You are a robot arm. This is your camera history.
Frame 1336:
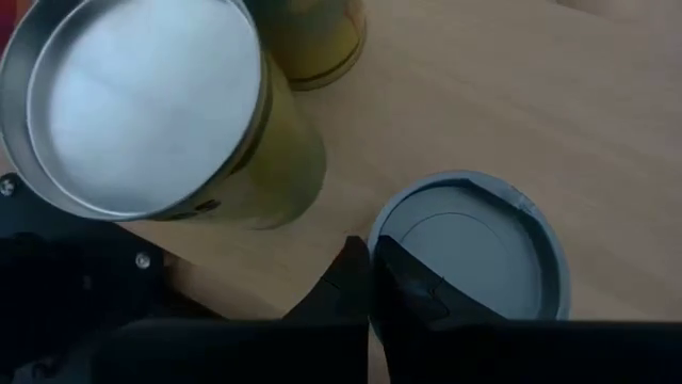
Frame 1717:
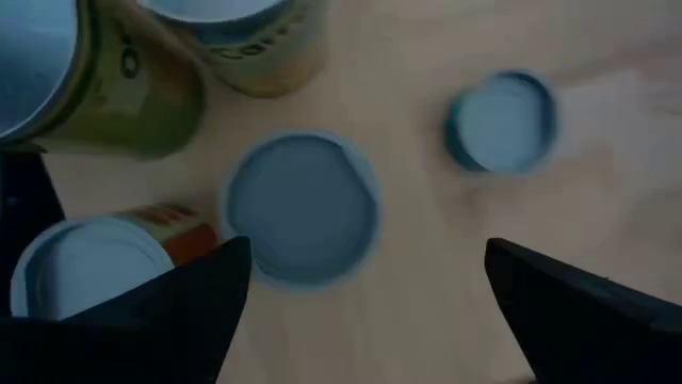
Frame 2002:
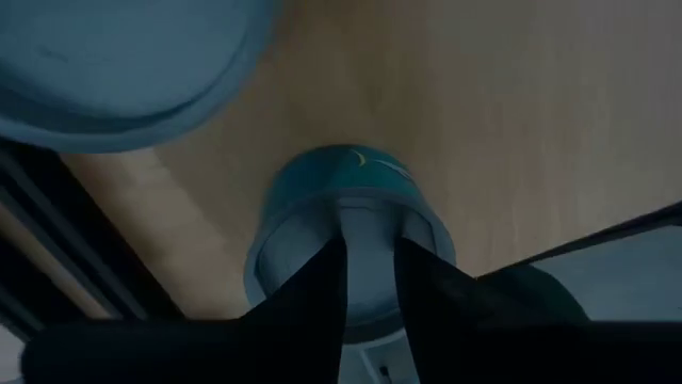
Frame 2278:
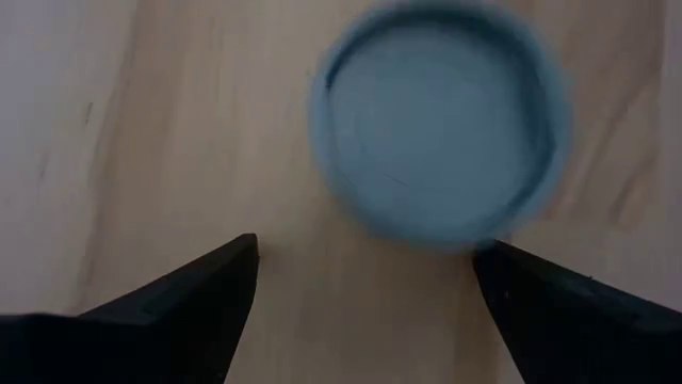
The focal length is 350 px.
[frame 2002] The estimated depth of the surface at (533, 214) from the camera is 20.3 centimetres.
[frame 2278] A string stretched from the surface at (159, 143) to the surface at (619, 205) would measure 15.0 centimetres.
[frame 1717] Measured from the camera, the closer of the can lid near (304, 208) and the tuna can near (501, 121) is the can lid.
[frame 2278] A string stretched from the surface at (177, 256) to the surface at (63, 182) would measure 4.3 centimetres.
